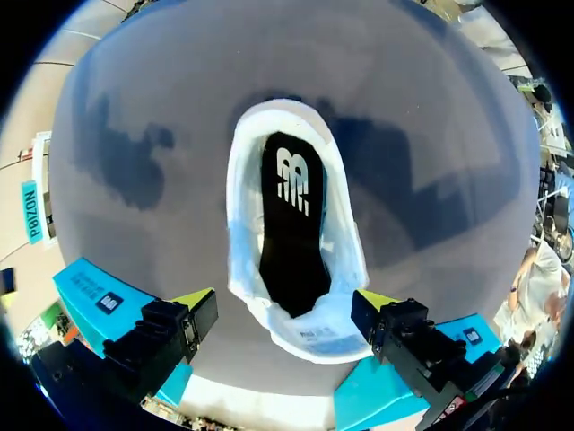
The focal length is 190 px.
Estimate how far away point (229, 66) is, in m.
0.170
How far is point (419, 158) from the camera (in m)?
0.187
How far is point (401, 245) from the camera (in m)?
0.221
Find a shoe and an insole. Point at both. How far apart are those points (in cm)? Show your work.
Shoe: at (273, 172), depth ≈ 16.4 cm
Insole: at (290, 256), depth ≈ 18.4 cm
Gap in the image plane ≈ 7.9 cm
Depth gap = 18.4 - 16.4 = 2.0 cm
Distance = sqrt(gap in the image plane^2 + depth gap^2) = sqrt(7.9^2 + 2.0^2) = 8.1 cm
